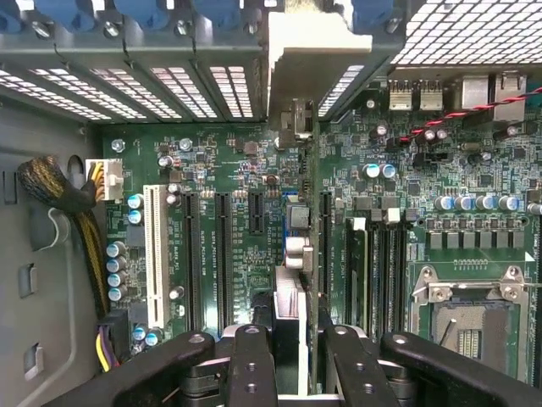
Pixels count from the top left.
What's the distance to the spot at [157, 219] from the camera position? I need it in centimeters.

It's 19.6 centimeters away.

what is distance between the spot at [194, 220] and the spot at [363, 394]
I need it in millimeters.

My estimate is 151 millimeters.

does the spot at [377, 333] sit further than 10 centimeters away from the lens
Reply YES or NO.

YES

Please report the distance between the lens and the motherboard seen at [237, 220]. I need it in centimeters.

20.7 centimeters from the camera.

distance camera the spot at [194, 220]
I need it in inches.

Roughly 8.0 inches.

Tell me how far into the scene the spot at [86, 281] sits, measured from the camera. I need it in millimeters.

198 millimeters from the camera.

